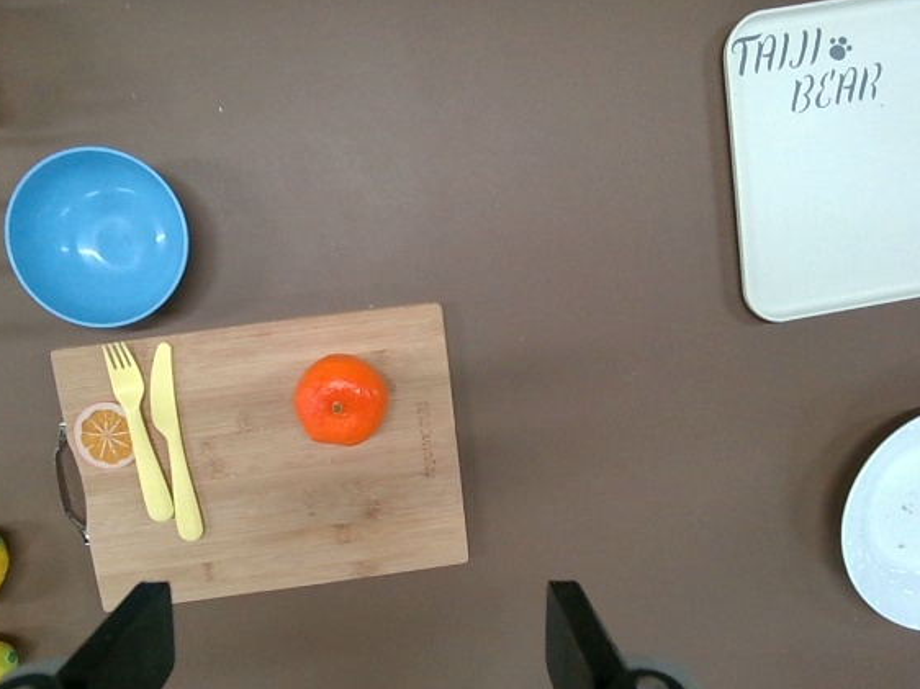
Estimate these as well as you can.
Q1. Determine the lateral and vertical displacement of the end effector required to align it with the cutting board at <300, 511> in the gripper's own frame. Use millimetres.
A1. Left 79 mm, down 109 mm

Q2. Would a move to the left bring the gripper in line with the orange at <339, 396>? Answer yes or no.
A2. Yes

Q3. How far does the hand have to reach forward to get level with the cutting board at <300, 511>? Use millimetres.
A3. Roughly 386 mm

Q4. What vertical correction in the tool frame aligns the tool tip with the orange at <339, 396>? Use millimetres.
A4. Up 2 mm

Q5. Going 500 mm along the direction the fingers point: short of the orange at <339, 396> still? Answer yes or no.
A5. No

